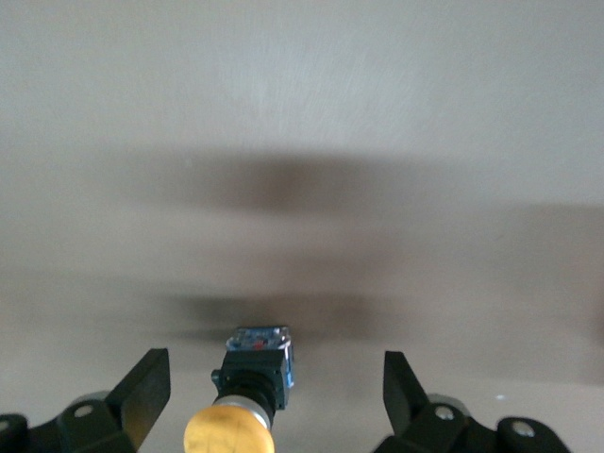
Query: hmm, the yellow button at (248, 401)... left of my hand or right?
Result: The yellow button at (248, 401)? left.
